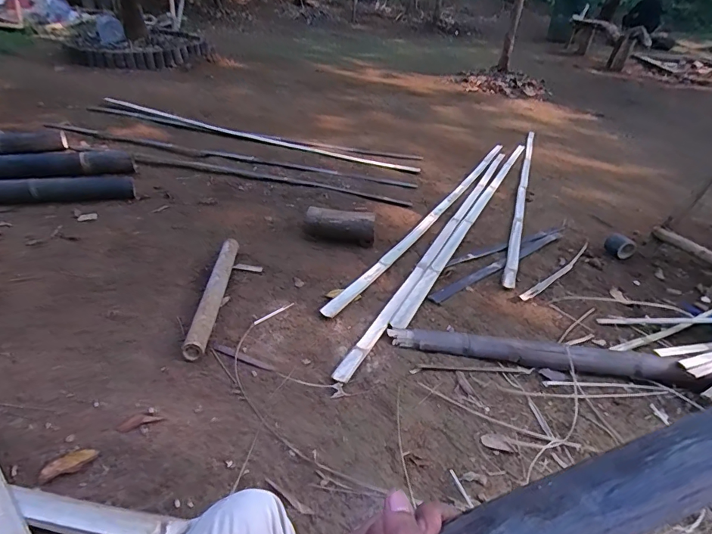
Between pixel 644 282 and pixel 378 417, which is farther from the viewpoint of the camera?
pixel 644 282

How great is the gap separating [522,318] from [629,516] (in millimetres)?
1285

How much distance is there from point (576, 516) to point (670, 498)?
0.05 metres

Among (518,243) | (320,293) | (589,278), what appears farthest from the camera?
(518,243)

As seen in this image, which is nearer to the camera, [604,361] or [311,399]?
[311,399]

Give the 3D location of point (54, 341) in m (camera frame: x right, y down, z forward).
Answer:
(-0.785, 0.195, 1.118)

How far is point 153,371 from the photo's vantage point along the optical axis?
107.9 cm

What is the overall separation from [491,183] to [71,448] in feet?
7.59

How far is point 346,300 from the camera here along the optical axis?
141.3 centimetres

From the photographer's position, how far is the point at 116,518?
741mm

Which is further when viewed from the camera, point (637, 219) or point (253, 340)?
point (637, 219)

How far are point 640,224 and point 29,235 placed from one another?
2784 millimetres

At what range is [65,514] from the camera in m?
0.74

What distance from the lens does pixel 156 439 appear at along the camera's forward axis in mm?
907

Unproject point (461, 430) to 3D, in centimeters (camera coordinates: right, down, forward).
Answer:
(25.2, 38.7, 99.5)

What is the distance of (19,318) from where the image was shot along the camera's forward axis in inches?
47.33

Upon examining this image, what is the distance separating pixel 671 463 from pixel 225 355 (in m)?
1.08

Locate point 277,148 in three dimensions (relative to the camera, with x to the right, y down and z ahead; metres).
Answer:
(-0.521, -0.789, 2.824)

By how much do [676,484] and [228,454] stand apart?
849 mm

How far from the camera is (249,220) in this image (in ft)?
6.08

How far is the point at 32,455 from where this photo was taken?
875 millimetres

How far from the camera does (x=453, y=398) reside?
1.10 m

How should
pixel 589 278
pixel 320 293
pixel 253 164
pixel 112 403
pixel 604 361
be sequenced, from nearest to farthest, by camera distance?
pixel 112 403 < pixel 604 361 < pixel 320 293 < pixel 589 278 < pixel 253 164
